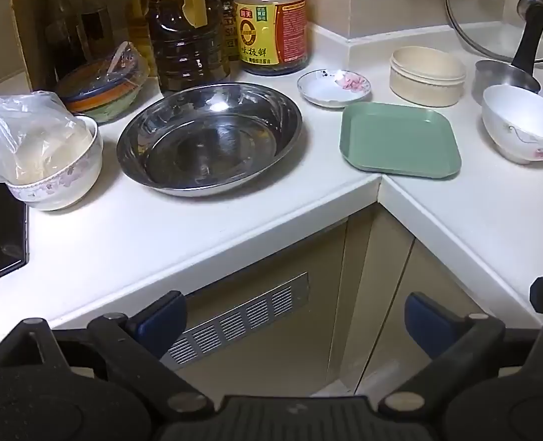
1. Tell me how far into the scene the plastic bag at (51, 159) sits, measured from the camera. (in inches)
Roughly 12.8 in
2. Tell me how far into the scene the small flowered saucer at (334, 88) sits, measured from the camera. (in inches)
Roughly 20.1 in
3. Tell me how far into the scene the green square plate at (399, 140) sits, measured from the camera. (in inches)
Roughly 16.2 in
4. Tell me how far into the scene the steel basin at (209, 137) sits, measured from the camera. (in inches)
Roughly 17.1 in
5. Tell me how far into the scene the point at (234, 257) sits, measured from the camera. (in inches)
Roughly 13.3 in
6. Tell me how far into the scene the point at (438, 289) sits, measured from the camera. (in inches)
Roughly 15.3 in
